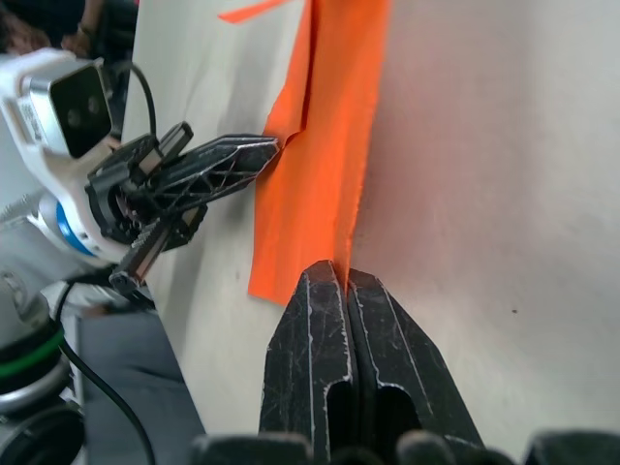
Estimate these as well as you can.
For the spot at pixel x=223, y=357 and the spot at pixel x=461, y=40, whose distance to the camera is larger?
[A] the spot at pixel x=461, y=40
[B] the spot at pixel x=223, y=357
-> B
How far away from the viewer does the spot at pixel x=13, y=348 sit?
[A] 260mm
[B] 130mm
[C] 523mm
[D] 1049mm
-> A
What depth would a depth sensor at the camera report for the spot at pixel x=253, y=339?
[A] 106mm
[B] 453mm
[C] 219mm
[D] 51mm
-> C
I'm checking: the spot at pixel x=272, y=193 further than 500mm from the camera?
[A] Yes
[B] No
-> B
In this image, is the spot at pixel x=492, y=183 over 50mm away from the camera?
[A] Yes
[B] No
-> A
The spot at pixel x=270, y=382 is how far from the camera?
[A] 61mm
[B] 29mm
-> A
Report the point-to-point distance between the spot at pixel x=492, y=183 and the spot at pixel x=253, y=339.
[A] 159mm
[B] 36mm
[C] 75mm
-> A
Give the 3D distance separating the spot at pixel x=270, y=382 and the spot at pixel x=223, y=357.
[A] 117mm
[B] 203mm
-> B
